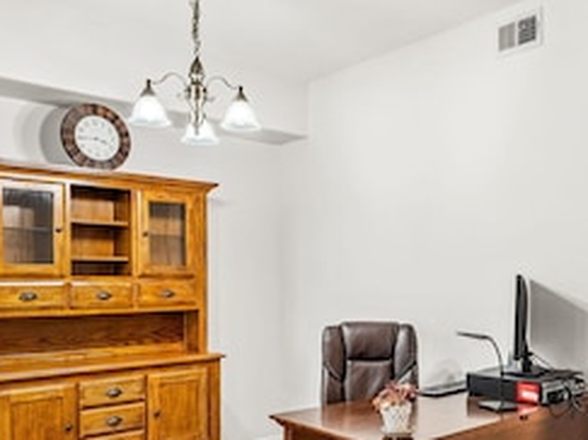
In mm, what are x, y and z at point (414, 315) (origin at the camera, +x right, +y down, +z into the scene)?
(745, 585, 4046)

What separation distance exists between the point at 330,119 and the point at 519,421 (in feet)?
9.23

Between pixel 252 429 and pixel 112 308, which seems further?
pixel 252 429

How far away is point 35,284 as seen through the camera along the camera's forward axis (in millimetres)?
3913

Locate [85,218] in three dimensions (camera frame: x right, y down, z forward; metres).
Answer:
(-1.18, 0.02, 4.26)

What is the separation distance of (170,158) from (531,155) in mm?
2447

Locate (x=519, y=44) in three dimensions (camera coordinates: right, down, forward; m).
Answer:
(1.18, -0.90, 3.51)

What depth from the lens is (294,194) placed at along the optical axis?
520cm

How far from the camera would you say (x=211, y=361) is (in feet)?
14.2

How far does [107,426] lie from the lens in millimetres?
3896

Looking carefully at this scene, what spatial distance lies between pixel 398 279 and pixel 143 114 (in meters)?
1.84

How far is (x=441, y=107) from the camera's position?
3.99 meters

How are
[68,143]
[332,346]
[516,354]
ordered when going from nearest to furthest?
[516,354]
[332,346]
[68,143]

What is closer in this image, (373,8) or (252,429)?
(373,8)

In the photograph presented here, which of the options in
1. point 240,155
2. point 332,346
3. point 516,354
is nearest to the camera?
point 516,354

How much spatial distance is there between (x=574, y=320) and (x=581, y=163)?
76cm

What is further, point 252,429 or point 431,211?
point 252,429

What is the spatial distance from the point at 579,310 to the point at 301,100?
2.69m

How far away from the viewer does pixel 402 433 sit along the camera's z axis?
2306mm

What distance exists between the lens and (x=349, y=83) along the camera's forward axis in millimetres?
4736

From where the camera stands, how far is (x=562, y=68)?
10.8 ft

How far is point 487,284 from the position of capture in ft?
11.8

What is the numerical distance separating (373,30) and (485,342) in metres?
1.90
